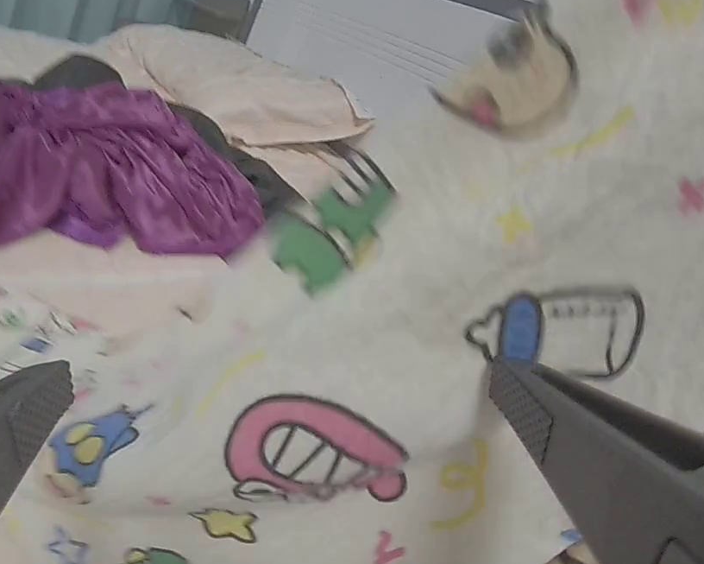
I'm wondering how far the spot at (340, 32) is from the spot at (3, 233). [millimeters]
937 mm
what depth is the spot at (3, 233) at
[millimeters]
312 mm
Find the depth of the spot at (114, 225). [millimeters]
411 mm
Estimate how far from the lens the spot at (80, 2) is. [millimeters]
1103 mm
